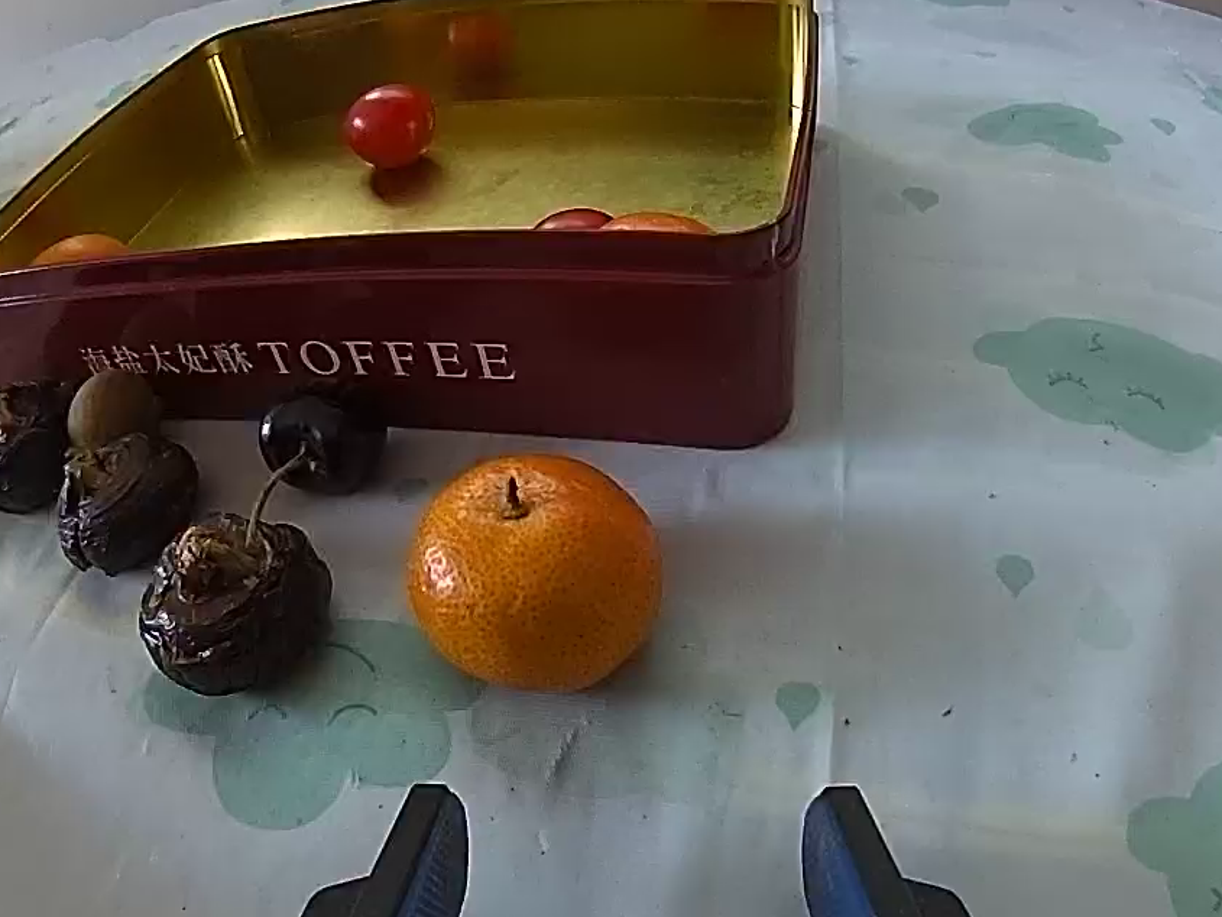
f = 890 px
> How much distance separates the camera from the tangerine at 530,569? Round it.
13 cm.
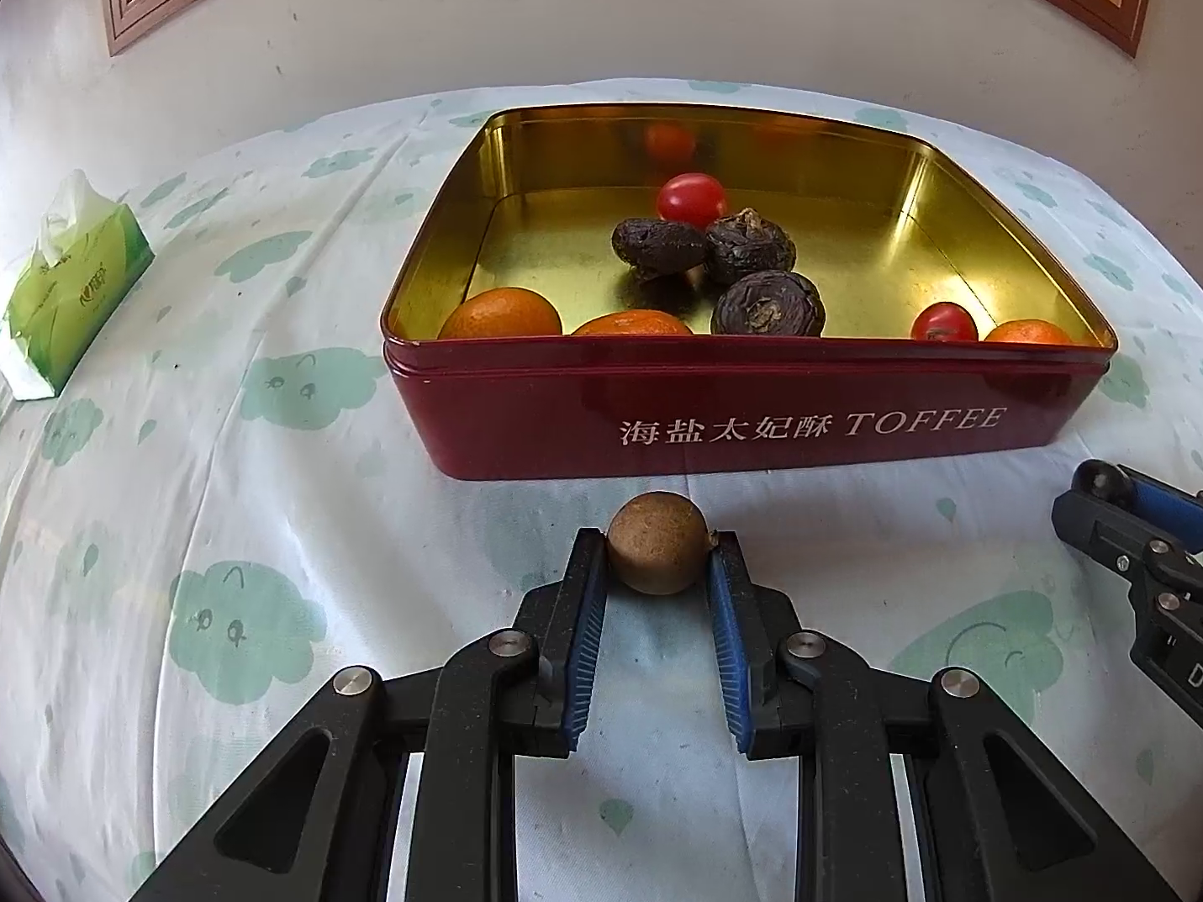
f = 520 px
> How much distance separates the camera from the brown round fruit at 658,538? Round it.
11 cm.
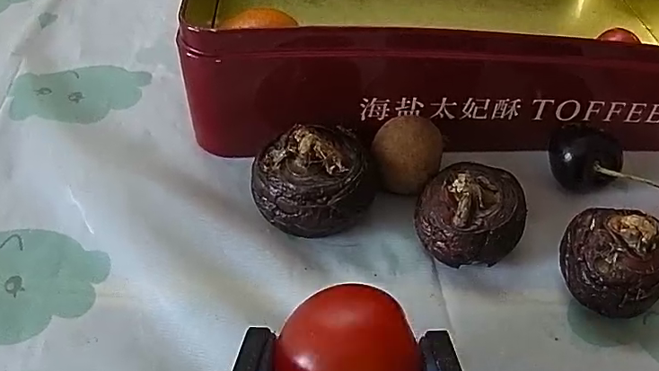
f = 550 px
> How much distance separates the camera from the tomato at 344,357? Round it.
11 cm.
